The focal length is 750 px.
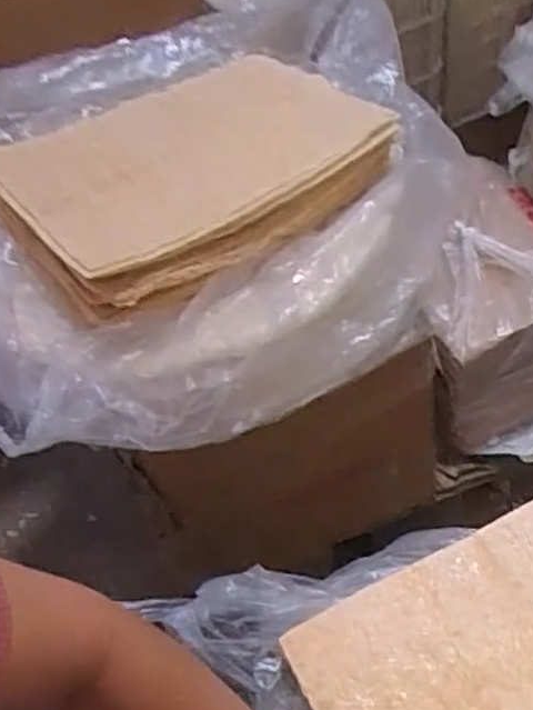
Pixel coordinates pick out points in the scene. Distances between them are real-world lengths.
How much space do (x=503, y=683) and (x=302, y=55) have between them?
2.933 feet

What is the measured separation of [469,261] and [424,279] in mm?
397

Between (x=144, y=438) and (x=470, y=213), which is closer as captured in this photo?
(x=144, y=438)

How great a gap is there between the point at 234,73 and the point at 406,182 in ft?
0.844

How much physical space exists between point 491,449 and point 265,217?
2.032 ft

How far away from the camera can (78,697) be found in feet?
1.217

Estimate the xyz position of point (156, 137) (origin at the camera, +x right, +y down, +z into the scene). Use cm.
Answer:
(-11.6, -23.8, 97.0)

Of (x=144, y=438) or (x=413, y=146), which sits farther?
(x=413, y=146)

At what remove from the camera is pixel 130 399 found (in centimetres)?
80.2

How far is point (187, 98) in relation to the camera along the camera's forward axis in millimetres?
1010

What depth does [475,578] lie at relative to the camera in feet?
2.059

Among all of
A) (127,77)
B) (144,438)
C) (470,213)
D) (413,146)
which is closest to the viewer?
(144,438)

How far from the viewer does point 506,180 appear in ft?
4.416

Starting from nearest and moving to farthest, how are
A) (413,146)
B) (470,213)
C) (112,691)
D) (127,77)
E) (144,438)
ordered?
(112,691), (144,438), (413,146), (127,77), (470,213)

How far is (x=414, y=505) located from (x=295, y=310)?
1.957 ft

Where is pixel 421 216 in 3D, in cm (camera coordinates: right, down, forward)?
(19.3, -16.2, 94.3)

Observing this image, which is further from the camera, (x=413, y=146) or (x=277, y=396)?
(x=413, y=146)

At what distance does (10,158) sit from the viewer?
98.7cm

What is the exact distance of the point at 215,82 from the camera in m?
1.013

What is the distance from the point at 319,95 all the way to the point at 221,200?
0.212 m

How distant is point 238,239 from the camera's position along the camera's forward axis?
84.4cm

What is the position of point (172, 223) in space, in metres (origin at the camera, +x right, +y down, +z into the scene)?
(-0.088, -0.125, 0.843)

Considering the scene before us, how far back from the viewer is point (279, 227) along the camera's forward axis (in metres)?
0.865
